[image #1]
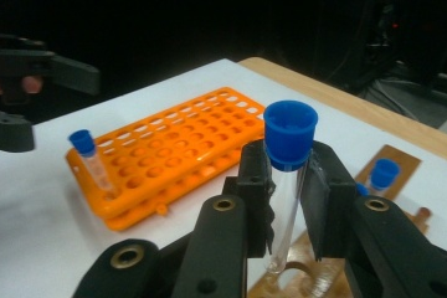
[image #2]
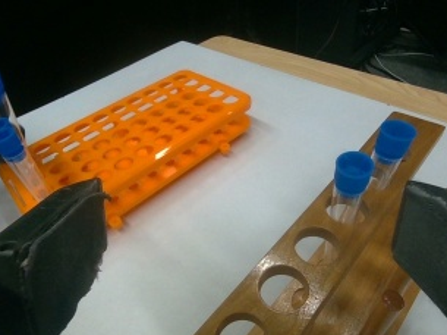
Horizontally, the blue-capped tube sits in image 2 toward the right.
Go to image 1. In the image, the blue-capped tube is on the left.
